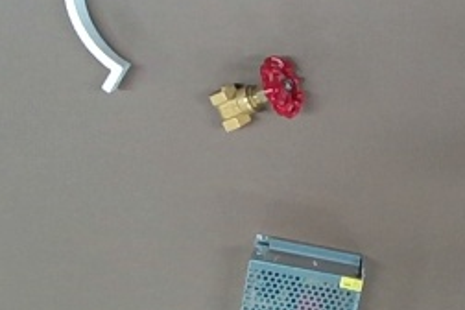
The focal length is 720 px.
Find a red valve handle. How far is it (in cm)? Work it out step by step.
Location: (277, 71)
Endpoints: (270, 56), (294, 116)
Size in the image = √((294 - 270)² + (116 - 56)²) = 65 px
True size ≈ 5.2 cm
Distance = focal length × true size / size in the image = 720 × 5.2 / 65 = 57.6 cm
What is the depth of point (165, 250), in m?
0.649
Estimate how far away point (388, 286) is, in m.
0.650
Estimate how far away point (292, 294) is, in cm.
61.8
